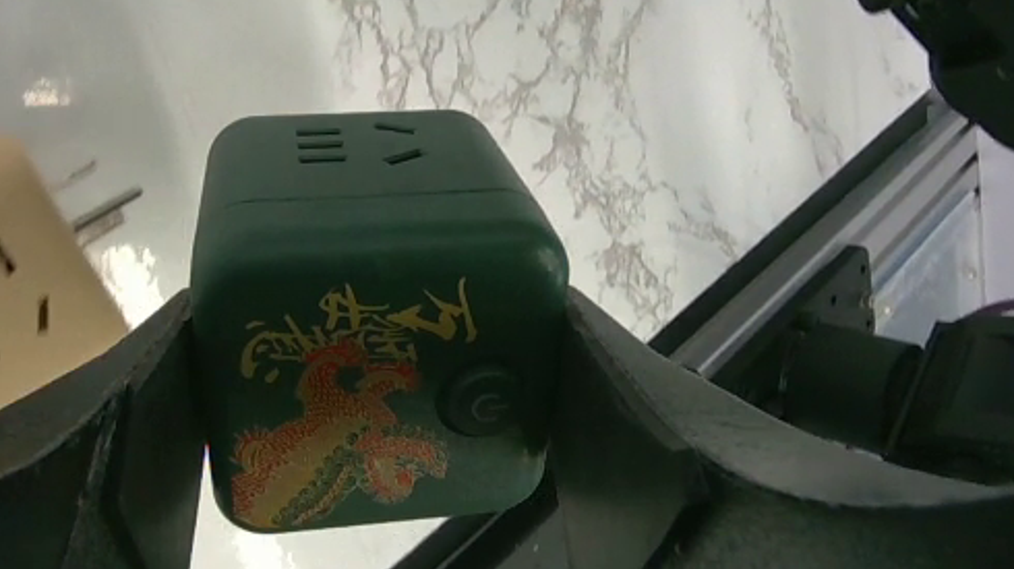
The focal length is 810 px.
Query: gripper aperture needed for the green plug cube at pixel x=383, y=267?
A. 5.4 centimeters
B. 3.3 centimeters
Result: A. 5.4 centimeters
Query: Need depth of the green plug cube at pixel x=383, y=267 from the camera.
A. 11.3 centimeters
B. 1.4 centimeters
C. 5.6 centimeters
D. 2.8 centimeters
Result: A. 11.3 centimeters
